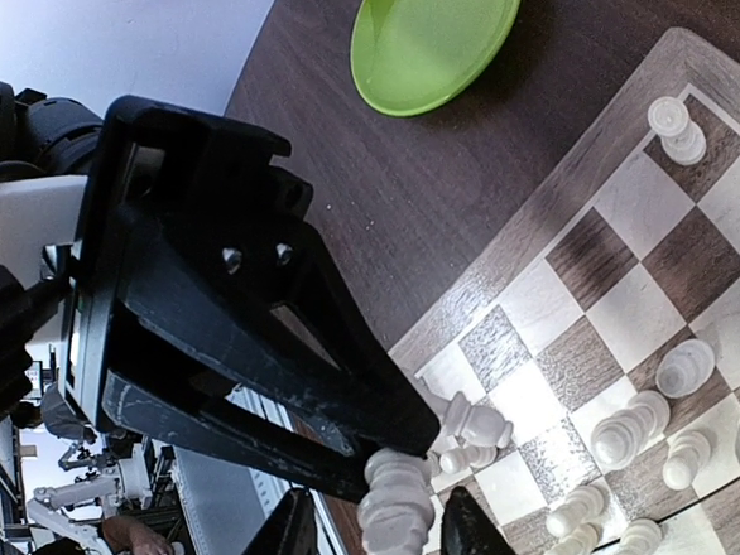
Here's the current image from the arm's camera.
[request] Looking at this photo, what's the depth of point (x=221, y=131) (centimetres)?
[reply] 10.3 centimetres.
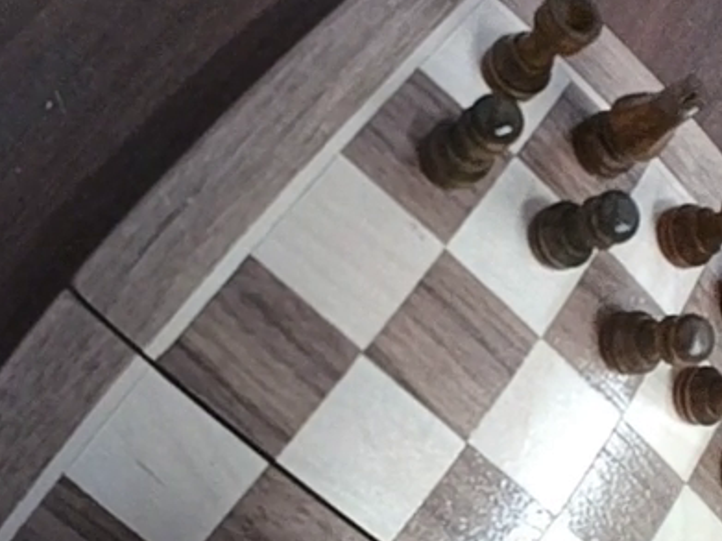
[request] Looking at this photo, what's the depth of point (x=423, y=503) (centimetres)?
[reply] 12.6 centimetres.
